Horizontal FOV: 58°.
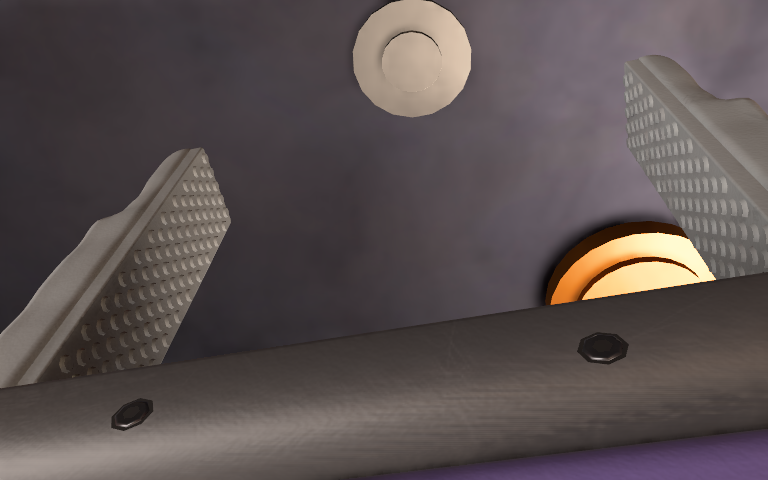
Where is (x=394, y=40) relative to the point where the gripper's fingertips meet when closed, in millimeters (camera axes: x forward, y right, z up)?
(63, -4, 47)

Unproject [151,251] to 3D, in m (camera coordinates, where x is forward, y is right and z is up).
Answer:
(0.147, -0.050, -0.002)

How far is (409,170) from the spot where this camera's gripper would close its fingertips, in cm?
9.6

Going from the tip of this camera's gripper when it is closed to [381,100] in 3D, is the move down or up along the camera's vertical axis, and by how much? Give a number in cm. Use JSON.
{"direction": "up", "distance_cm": 2.8}

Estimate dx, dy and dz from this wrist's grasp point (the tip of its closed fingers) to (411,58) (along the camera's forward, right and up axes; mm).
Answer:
(66, 2, 41)

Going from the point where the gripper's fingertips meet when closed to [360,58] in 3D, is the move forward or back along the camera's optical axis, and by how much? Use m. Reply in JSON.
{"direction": "forward", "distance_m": 0.070}

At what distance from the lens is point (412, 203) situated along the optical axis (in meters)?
0.287

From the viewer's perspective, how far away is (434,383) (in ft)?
0.225

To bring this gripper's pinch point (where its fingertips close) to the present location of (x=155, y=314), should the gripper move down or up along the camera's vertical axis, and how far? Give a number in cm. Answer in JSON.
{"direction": "down", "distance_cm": 4.1}

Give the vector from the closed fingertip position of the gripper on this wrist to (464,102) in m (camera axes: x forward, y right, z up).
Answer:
(0.080, 0.023, 0.028)

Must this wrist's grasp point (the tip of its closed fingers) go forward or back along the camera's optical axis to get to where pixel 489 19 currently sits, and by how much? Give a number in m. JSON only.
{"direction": "forward", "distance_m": 0.064}

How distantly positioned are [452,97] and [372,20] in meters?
0.041

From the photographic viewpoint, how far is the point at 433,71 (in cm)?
25.2

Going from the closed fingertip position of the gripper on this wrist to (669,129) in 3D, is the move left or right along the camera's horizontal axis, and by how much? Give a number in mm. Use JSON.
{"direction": "right", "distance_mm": 50}

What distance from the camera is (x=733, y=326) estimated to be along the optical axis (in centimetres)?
6.6

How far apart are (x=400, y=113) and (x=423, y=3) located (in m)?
0.042

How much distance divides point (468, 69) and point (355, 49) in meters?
0.042

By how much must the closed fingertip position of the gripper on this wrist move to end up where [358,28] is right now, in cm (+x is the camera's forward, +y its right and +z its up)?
(6.8, -1.7, 5.3)

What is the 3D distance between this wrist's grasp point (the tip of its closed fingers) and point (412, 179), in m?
0.098

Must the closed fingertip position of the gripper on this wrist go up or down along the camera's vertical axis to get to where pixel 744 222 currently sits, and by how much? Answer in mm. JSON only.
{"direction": "down", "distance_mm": 22}
